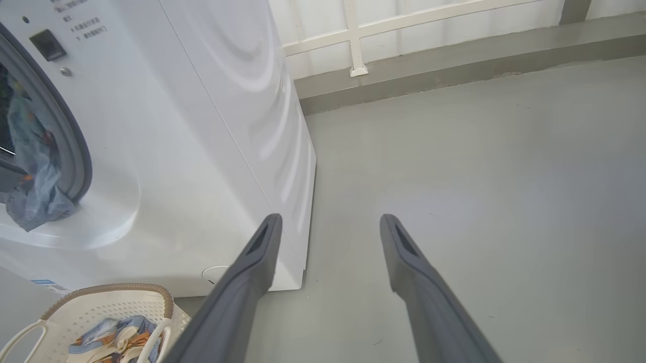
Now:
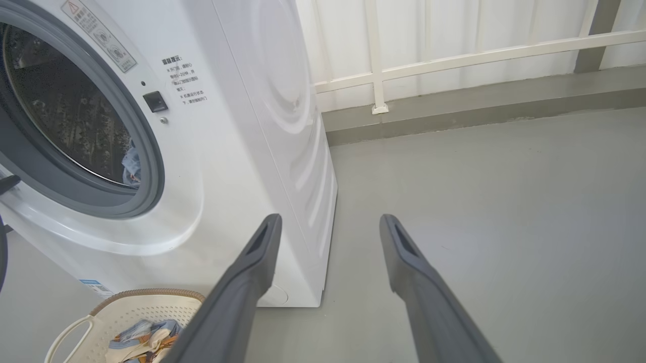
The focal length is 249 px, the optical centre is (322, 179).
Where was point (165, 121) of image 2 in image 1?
[67, 72]
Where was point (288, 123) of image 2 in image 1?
[246, 78]
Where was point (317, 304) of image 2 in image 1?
[297, 286]
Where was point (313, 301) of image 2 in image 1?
[293, 284]
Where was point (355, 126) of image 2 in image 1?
[332, 91]
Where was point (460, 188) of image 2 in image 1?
[446, 150]
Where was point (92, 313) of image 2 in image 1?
[43, 317]
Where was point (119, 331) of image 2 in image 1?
[80, 334]
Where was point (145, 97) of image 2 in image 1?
[33, 39]
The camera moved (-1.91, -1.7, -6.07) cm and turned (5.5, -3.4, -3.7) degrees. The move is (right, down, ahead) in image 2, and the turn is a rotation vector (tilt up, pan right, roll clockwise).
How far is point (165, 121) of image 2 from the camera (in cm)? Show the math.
Match in image 1: (67, 72)
Lens distortion: too large to triangulate
Estimated depth ≈ 28.1 cm
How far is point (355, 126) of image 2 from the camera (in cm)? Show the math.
Match in image 1: (332, 91)
Lens distortion: small
Corrected for the turn = (332, 91) rotated by (-5.5, 3.4, 3.7) degrees = (351, 118)
Shift in y = 118 - 126 = -8 px, too small to triangulate
Estimated depth ≈ 93.5 cm
